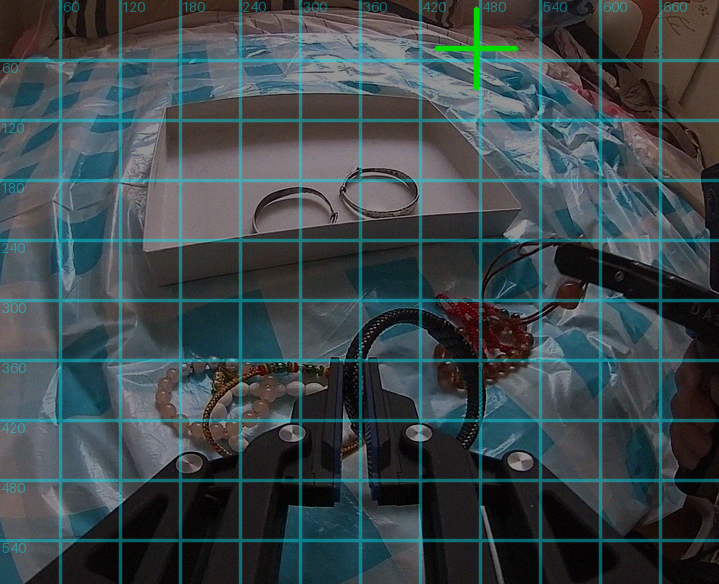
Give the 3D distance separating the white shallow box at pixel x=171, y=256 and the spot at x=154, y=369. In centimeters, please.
6.5
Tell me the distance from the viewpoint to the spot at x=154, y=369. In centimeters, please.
15.0
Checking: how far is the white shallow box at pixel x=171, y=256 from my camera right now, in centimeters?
16.9
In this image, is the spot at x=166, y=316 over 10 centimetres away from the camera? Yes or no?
Yes.
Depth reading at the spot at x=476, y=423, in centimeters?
12.7
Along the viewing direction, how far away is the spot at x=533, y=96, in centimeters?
54.1
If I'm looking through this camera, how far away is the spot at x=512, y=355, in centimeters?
20.4
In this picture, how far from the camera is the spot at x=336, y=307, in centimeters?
20.4
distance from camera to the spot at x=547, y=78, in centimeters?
53.7
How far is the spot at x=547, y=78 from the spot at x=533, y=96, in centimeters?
8.1
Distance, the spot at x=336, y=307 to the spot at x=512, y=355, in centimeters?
12.1
